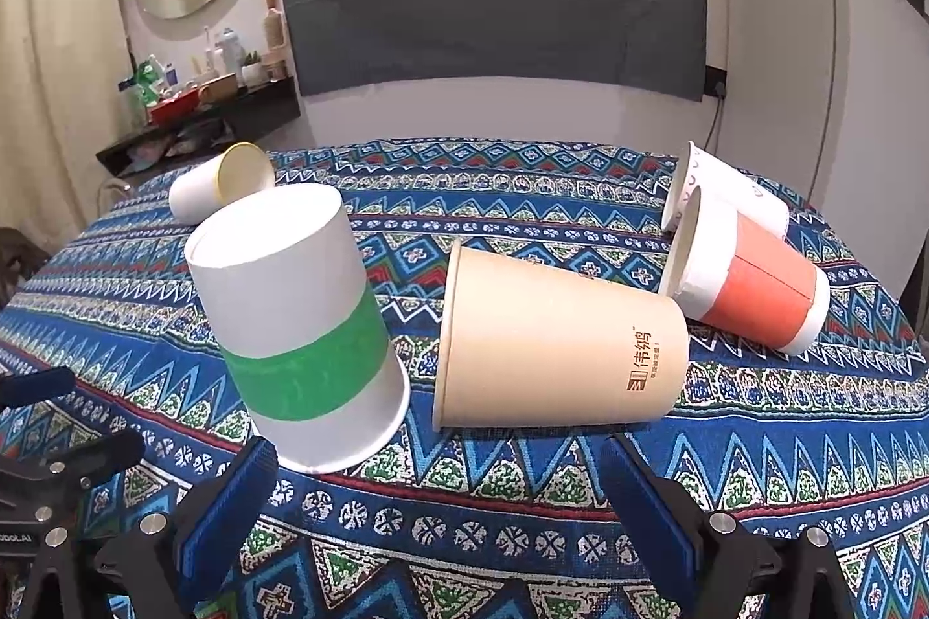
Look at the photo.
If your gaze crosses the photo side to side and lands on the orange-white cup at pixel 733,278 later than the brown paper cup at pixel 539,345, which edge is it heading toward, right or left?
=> right
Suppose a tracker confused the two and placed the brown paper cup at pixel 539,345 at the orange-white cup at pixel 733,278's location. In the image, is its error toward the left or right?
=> right
